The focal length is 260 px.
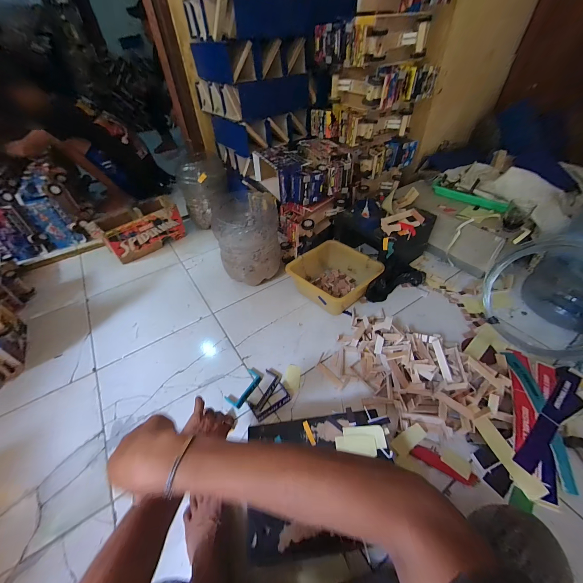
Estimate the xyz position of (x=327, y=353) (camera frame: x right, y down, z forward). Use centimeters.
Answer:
(11.4, 19.3, 82.6)

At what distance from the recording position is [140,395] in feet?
2.526

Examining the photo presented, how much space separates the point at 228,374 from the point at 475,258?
0.935 metres

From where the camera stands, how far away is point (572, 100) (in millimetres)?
962

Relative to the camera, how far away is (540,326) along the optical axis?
2.761 ft

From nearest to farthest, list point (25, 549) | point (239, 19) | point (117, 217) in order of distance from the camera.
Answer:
1. point (25, 549)
2. point (239, 19)
3. point (117, 217)

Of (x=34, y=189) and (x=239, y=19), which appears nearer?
(x=239, y=19)

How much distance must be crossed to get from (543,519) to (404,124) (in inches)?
48.76

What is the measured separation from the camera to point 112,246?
115.0 cm

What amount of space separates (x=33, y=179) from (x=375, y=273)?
4.699 ft

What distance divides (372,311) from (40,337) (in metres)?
1.184

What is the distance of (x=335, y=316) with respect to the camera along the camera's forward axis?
3.036 feet

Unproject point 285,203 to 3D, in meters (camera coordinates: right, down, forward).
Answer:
(-0.023, -0.341, 1.022)

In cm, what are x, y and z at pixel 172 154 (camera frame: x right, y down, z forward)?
(-99.1, -114.0, 220.1)

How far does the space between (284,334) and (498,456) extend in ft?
2.014

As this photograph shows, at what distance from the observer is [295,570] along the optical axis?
482mm

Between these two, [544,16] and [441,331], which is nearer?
[441,331]

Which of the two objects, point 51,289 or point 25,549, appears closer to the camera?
point 25,549

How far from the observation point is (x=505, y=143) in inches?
47.44

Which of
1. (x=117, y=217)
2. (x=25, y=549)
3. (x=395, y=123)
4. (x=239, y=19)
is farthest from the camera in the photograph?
(x=117, y=217)

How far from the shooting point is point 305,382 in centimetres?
76.7

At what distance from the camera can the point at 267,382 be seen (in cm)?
75.9

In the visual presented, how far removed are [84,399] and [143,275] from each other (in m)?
0.550
